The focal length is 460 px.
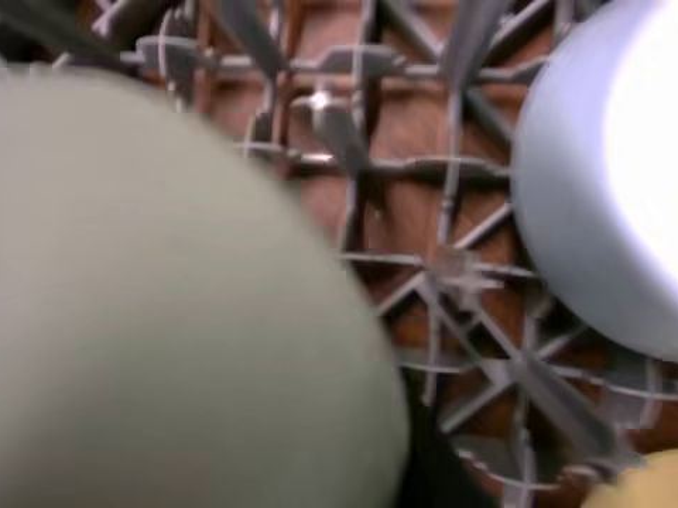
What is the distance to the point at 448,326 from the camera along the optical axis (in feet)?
0.587

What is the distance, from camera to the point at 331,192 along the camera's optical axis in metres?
0.194

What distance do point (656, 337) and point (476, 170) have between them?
7.9 centimetres

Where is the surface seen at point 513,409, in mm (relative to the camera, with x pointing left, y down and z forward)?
(-71, 63, 184)

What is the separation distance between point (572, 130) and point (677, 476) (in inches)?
4.73

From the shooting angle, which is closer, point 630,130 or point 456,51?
point 630,130

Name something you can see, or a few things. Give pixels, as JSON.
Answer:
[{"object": "pale green bowl", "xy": [106, 282]}]

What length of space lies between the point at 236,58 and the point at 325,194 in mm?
64

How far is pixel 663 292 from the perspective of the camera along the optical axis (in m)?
0.098

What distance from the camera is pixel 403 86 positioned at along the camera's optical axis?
0.619ft

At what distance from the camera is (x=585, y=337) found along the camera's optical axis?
17.3cm

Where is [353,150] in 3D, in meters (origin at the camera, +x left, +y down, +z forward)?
(-0.005, -0.034, 0.152)

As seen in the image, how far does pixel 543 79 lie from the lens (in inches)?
5.49

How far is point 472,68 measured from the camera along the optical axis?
0.530 feet

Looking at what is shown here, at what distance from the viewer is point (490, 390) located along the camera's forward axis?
178mm

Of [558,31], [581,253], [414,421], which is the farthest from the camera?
[558,31]

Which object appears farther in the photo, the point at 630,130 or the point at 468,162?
the point at 468,162

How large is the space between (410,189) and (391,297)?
45 mm
